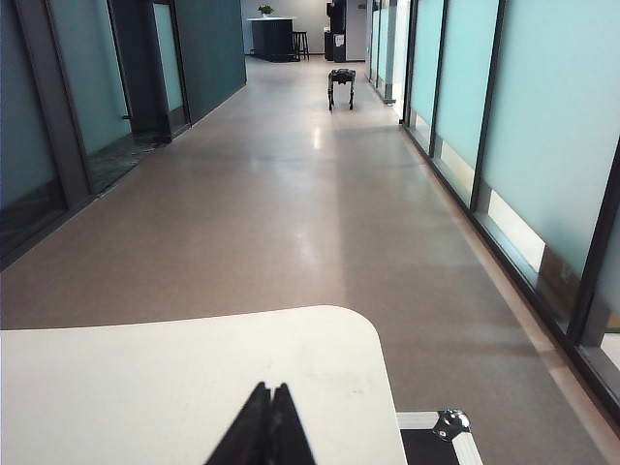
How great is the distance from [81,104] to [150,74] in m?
1.00

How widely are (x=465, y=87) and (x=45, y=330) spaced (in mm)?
2353

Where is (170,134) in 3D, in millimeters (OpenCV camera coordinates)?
(-1324, -888, 4046)

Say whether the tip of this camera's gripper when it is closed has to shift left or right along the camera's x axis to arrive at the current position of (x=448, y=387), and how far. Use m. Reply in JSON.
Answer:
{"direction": "right", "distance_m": 0.397}

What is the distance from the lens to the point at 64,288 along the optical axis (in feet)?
6.02

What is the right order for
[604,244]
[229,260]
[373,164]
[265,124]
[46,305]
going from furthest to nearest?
[265,124], [373,164], [229,260], [46,305], [604,244]

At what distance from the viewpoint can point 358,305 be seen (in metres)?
1.67

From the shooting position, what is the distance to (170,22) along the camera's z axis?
4.20m

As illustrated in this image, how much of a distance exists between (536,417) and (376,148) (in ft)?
8.87

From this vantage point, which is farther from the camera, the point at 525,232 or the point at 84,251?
the point at 84,251

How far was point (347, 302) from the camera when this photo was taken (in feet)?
5.53

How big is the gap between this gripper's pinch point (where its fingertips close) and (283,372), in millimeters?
272

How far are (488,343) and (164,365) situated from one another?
4.358 feet

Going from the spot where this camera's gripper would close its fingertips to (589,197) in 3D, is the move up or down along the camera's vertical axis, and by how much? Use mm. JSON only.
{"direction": "up", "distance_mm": 135}

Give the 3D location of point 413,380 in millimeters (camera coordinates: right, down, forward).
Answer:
(292, 447, 1324)

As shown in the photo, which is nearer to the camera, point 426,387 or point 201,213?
point 426,387

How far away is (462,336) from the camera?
149.9cm

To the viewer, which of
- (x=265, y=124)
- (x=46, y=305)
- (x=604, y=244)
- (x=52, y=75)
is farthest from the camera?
(x=265, y=124)

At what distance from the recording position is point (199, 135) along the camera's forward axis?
418.1 cm

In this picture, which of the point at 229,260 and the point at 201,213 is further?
the point at 201,213

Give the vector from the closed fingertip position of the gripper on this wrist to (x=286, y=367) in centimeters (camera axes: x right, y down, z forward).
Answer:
(-1.5, 7.4, 26.5)

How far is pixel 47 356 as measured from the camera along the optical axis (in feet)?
1.24

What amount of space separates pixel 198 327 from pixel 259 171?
9.178ft

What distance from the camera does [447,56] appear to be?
8.682 feet

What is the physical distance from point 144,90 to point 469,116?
288.4 centimetres

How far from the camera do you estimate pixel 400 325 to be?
156.0 cm

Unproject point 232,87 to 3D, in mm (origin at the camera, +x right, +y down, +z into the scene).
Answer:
(-1069, -1835, 5648)
